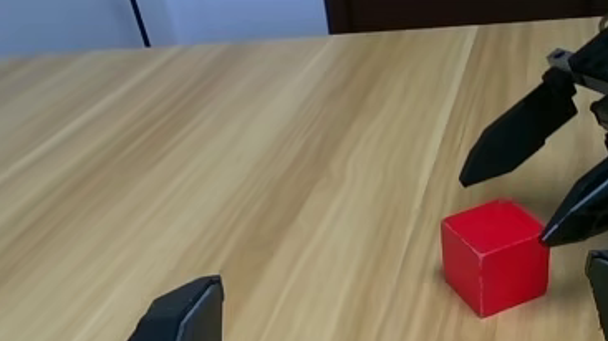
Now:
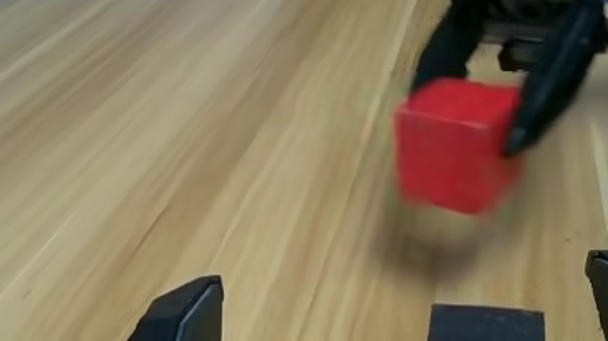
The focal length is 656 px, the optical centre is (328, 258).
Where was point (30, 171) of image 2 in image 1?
[87, 232]
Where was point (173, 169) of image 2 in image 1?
[225, 234]
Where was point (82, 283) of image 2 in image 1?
out of view
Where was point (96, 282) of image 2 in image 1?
out of view
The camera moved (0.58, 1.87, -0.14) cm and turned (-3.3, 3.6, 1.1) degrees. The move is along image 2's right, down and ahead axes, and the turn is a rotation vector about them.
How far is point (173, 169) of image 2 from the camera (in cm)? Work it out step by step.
In image 1: (225, 234)
Lens distortion: small
Without the rotation = (225, 234) rotated by (3.3, -3.6, -1.1) degrees = (181, 198)
Shift in y = 198 - 169 = 29 px
Pixels from centre = 198 - 258 = -60 px
Depth = (focal length * move down - pixels from centre * move ahead) / shift = (656 * 1.87 - (-60) * (-0.14)) / 29 = (1226.72 - 8.4) / 29 = 1218.32 / 29 = 42.0 cm
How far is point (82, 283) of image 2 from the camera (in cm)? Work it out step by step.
In image 1: out of view, so can't triangulate
Estimated depth ~ 33.8 cm
